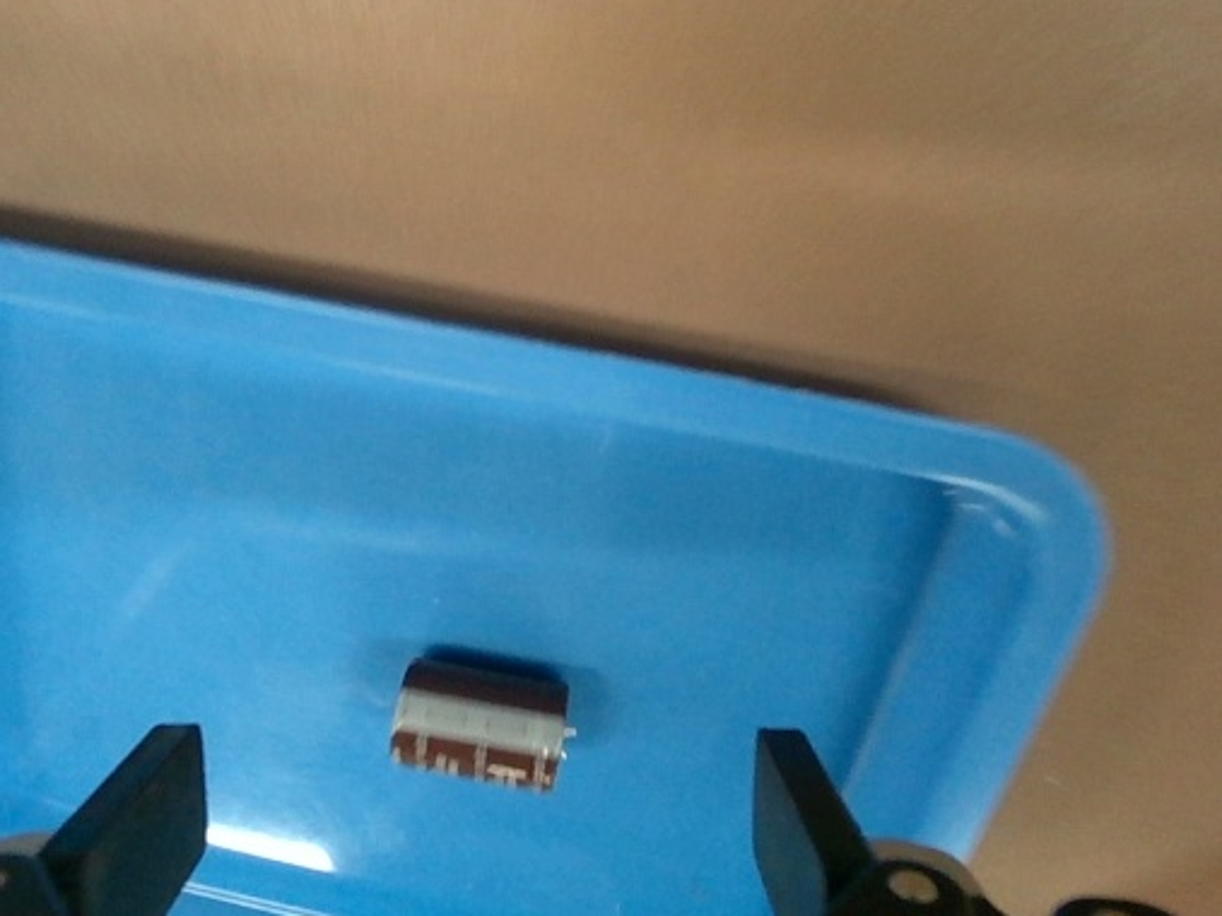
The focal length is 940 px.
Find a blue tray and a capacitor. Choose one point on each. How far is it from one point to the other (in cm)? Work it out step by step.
Blue tray: pixel (965, 560), depth ≈ 23.7 cm
Capacitor: pixel (476, 724), depth ≈ 25.6 cm
Offset across the image ≈ 13.4 cm
Depth offset = 25.6 - 23.7 = 1.9 cm
Distance = √(offset across the image² + depth offset²) = √(13.4² + 1.9²) = 13.5 cm
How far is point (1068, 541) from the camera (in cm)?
20.5
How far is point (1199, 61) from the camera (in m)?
0.193
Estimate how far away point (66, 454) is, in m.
0.264
